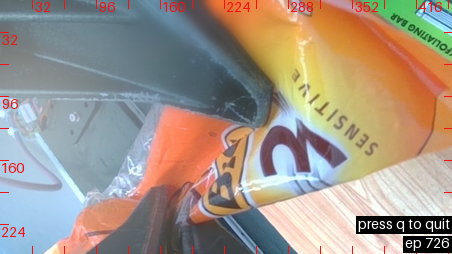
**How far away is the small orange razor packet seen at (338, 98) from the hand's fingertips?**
About 8.2 centimeters

